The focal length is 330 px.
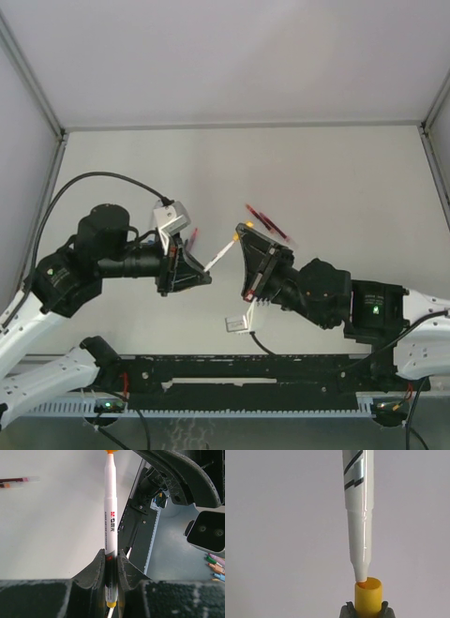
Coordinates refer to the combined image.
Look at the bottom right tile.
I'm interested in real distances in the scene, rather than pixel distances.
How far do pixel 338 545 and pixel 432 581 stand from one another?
0.26 metres

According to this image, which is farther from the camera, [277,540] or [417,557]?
[417,557]

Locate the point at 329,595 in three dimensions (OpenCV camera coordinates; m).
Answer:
(-0.018, 0.144, 0.759)

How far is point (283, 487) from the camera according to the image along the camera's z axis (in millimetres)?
763

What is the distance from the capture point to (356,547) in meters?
0.12

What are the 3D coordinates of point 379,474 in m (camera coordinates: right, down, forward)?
(0.103, -0.142, 0.808)

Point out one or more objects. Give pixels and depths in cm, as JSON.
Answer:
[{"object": "yellow-orange cap", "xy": [369, 597], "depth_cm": 12.3}]

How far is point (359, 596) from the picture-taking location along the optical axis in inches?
4.90

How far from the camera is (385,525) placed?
79.7 cm

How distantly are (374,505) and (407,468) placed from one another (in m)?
0.13

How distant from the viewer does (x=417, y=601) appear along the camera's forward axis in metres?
0.80

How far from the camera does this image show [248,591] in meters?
0.72

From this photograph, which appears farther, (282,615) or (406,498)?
(406,498)

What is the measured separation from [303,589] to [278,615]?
7.9 cm

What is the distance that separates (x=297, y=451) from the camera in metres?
0.78

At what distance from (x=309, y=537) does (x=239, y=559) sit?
15.7 centimetres

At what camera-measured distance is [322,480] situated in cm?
78.4
